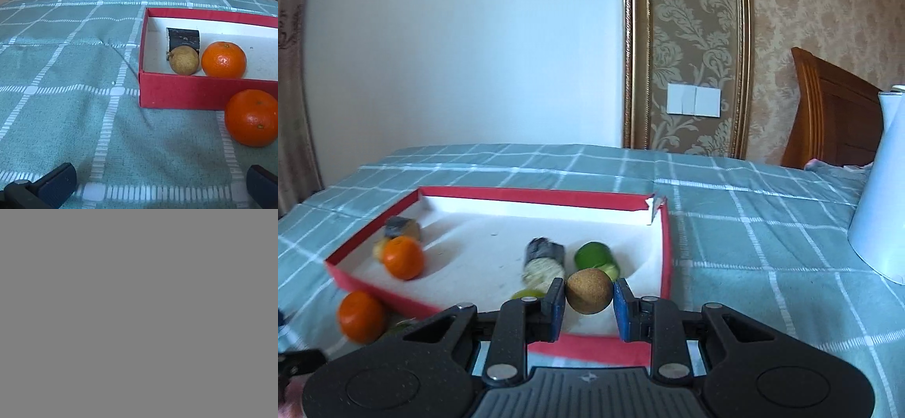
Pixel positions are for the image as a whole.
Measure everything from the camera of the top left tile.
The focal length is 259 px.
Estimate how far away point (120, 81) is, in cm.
24.3
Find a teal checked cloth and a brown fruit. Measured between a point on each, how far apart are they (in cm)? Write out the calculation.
Teal checked cloth: pixel (30, 92), depth ≈ 22.3 cm
Brown fruit: pixel (183, 60), depth ≈ 23.8 cm
Gap in the image plane ≈ 14.9 cm
Depth gap = 23.8 - 22.3 = 1.5 cm
Total distance = √(gap in the image plane² + depth gap²) = √(14.9² + 1.5²) = 15.0 cm
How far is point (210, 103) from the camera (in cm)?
20.6
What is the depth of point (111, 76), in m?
0.250
